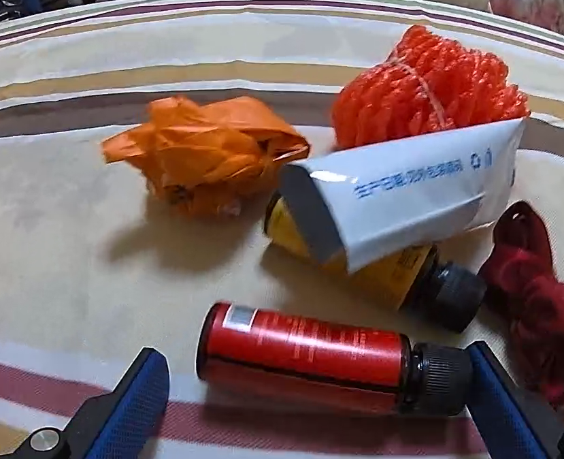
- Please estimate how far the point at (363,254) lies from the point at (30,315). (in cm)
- ~11.8 centimetres
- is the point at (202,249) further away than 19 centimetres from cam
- no
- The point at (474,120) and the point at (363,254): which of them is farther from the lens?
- the point at (474,120)
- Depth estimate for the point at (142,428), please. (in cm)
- ~9.3 centimetres
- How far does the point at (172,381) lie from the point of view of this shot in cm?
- ~11.5 centimetres
